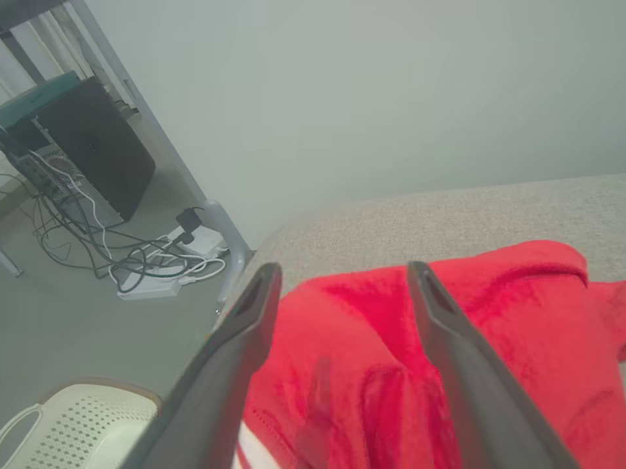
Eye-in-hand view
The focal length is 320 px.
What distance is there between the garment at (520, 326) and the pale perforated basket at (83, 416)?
70.1cm
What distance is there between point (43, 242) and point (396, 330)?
168.2cm
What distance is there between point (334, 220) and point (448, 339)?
30.4cm
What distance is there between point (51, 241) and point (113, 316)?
71.3cm
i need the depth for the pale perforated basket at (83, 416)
57.8cm
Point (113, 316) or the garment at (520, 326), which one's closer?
the garment at (520, 326)
